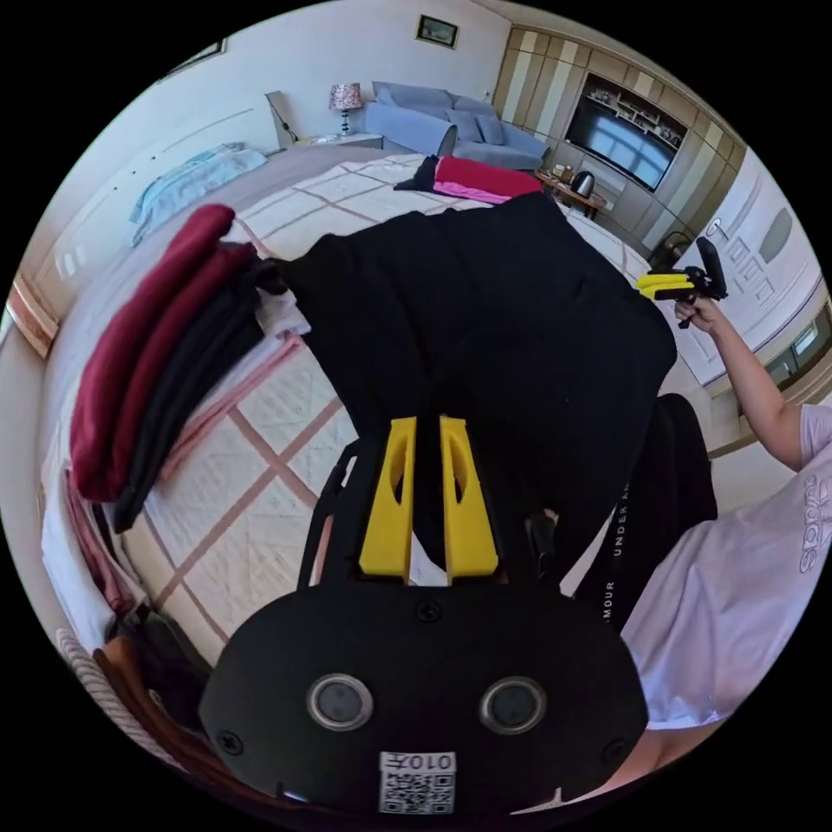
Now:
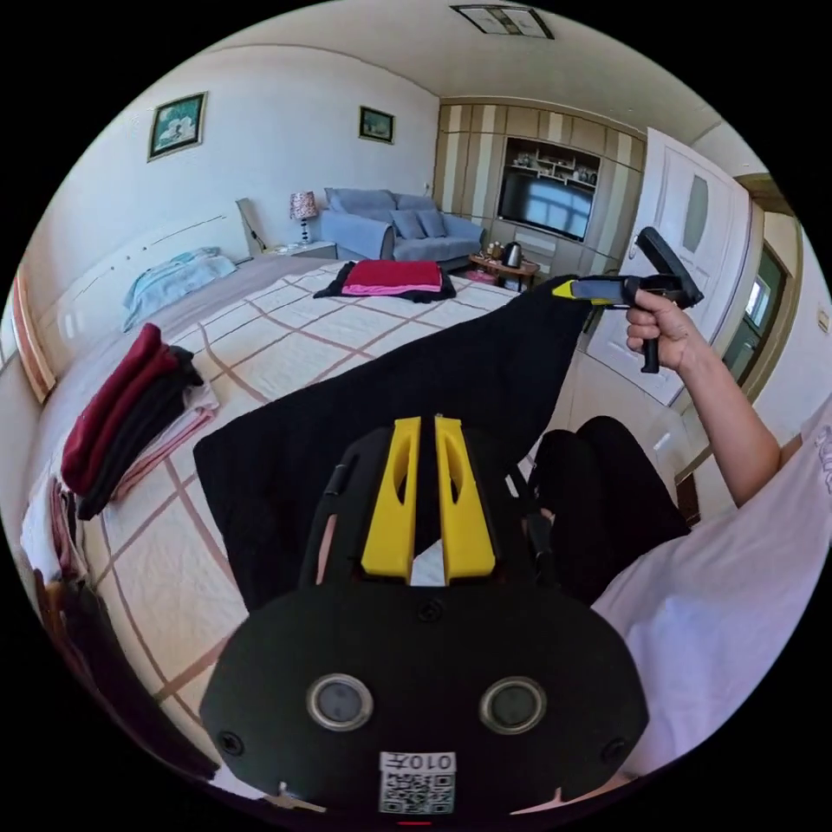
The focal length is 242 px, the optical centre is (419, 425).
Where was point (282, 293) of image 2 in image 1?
[346, 181]
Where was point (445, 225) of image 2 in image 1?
[505, 134]
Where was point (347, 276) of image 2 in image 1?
[435, 171]
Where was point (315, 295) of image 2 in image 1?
[395, 187]
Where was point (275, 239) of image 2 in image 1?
[309, 131]
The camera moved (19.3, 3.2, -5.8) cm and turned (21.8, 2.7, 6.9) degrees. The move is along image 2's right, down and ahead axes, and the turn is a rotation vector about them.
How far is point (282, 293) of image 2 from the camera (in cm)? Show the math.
In image 1: (346, 181)
Lens distortion: too large to triangulate
Depth by eye ≈ 73.0 cm
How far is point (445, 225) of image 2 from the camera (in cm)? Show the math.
In image 1: (505, 134)
Lens distortion: too large to triangulate
Depth by eye ≈ 280.9 cm
